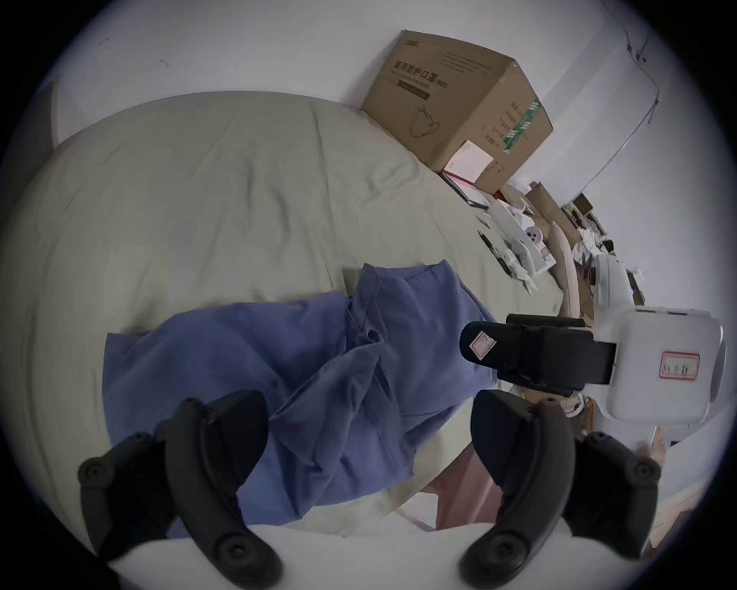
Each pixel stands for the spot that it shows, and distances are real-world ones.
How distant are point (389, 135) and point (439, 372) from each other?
0.822 meters

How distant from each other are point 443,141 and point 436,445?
767 millimetres

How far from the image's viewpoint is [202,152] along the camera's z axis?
24.6cm

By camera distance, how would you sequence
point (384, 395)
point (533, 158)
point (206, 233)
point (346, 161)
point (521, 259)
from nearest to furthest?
1. point (384, 395)
2. point (206, 233)
3. point (346, 161)
4. point (521, 259)
5. point (533, 158)

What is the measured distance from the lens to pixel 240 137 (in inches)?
12.03

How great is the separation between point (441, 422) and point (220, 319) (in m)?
0.224

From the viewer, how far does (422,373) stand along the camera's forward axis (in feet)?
0.651

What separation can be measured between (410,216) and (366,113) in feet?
2.717

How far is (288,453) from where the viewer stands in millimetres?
127

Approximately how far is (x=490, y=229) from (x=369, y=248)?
470 millimetres

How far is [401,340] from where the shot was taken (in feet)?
0.675

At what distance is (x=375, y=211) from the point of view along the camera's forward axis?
1.096 ft

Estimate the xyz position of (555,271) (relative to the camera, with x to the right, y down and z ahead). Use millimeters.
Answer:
(785, -104, 695)

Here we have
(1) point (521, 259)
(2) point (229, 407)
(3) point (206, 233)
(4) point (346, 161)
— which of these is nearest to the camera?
(2) point (229, 407)

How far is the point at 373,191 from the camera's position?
36.7 centimetres

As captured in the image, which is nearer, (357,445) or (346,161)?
(357,445)

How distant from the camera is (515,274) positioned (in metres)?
0.471

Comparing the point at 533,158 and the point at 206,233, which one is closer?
the point at 206,233

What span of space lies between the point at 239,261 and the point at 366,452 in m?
0.211

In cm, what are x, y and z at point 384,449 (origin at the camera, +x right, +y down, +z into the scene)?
(1.3, 12.6, 15.1)

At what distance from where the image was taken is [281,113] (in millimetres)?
436

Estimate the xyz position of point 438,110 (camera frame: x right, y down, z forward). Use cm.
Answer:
(23.2, -61.5, 52.7)

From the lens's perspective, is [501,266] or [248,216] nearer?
[248,216]
